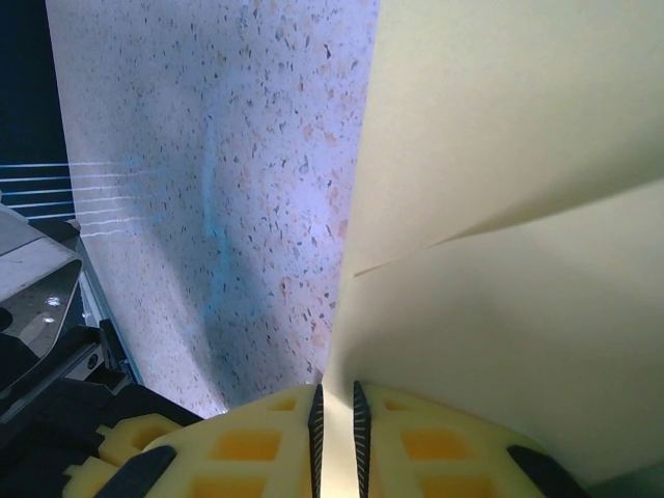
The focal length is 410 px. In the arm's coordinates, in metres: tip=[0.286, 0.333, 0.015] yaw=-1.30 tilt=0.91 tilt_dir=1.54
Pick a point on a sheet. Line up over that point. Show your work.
Sheet: at (498, 156)
Where the gripper would land: (358, 394)
Gap right in the picture ≈ 0.031 m
Gap up in the picture ≈ 0.055 m
Picture right, in the arm's axes = (cos(yaw), sin(yaw)) = (cos(-1.30), sin(-1.30)) = (0.267, -0.964)
Picture up, in the arm's axes = (-sin(yaw), cos(yaw)) = (0.964, 0.267)
Move = gap right × picture right + gap up × picture up = 0.031 × (0.267, -0.964) + 0.055 × (0.964, 0.267) = (0.061, -0.015) m
New position = tip + move = (0.286, 0.333) + (0.061, -0.015) = (0.347, 0.318) m
Distance to move = √(0.061² + (-0.015)²) = 0.063 m
Lined up already (within 0.02 m)? 0.063 ≥ 0.02, so no
